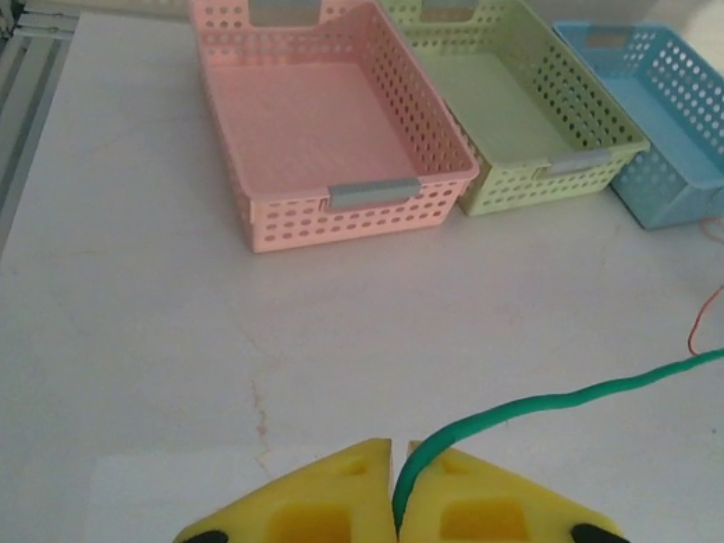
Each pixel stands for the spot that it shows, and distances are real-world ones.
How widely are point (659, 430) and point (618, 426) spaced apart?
0.039 meters

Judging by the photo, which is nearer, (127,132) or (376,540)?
(376,540)

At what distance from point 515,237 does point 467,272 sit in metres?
0.079

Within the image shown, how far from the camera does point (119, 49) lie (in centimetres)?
61.6

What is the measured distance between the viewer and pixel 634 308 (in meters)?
0.527

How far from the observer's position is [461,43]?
0.718 m

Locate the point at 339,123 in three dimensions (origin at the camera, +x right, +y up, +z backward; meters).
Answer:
(-0.025, 0.163, -0.602)

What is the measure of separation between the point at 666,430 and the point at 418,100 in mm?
386

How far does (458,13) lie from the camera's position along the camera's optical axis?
26.73 inches

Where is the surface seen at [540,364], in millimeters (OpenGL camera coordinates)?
(156, -81, -471)

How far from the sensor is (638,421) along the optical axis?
0.454 m

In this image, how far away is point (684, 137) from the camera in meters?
0.719

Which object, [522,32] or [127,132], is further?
[522,32]

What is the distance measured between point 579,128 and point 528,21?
16.3cm

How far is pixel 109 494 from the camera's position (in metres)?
0.356

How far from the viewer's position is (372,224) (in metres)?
0.499

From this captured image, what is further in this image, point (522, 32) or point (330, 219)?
point (522, 32)
